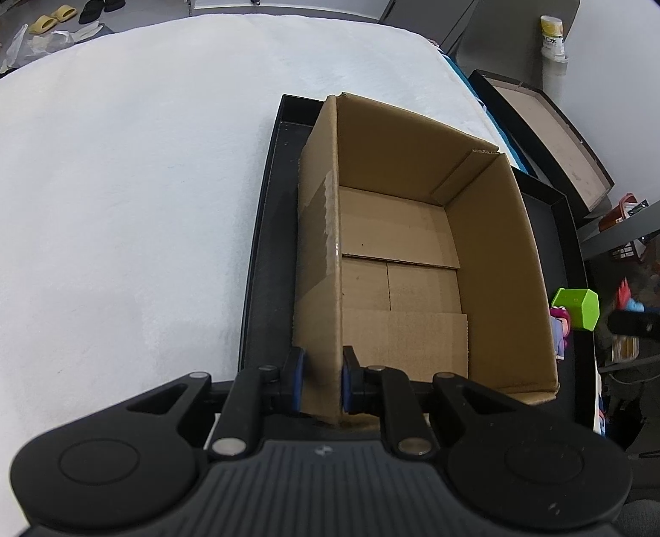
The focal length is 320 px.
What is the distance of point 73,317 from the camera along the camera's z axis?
17.2 cm

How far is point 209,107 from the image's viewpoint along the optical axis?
271 millimetres

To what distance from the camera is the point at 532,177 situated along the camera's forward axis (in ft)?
1.119

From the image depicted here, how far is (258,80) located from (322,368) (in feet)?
1.036

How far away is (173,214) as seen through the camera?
0.224 metres

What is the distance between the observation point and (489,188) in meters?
0.233

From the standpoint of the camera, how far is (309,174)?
20.1cm

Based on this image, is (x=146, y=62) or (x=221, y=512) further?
(x=146, y=62)

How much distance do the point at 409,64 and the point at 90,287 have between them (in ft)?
1.631

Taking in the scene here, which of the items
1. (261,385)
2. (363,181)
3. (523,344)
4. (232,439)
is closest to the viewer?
(232,439)

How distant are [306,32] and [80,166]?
0.354 m

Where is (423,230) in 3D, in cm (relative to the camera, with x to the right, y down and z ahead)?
(8.2, -3.3, 26.9)

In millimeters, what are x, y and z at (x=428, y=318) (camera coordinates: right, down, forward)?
(76, 38, 234)

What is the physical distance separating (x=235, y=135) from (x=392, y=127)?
0.146m

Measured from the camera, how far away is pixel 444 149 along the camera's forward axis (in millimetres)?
226

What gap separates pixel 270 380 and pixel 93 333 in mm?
165

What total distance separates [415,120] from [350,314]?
147mm

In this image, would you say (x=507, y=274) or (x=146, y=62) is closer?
(x=507, y=274)

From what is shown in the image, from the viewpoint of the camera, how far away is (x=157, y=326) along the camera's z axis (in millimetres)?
192

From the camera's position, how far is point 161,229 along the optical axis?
0.710 ft

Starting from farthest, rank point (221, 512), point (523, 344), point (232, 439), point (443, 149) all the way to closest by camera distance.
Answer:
point (443, 149) → point (523, 344) → point (232, 439) → point (221, 512)

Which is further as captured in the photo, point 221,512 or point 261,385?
point 261,385

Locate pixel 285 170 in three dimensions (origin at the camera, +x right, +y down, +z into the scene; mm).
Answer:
(-38, -86, 266)
